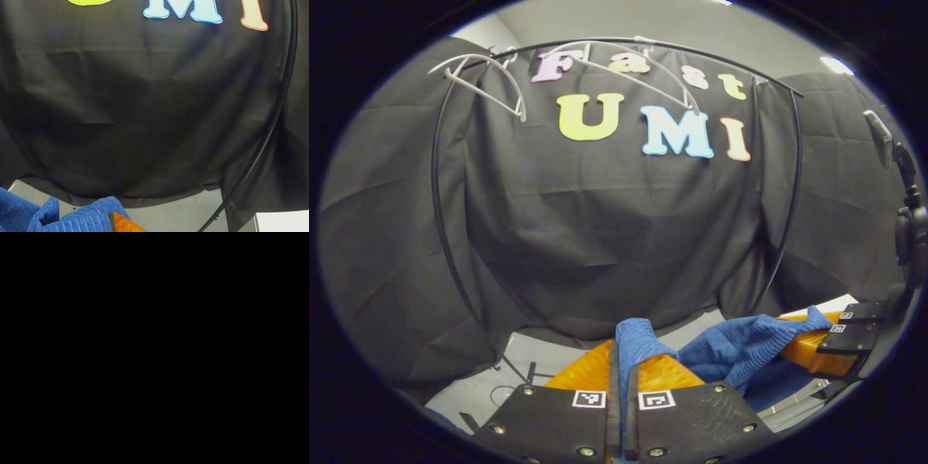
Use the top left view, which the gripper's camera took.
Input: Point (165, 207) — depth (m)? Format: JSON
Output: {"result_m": 1.099}
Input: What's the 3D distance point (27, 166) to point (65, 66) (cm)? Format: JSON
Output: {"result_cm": 68.1}
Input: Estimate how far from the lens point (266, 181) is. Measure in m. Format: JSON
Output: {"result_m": 0.995}
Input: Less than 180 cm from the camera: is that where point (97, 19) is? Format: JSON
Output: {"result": true}
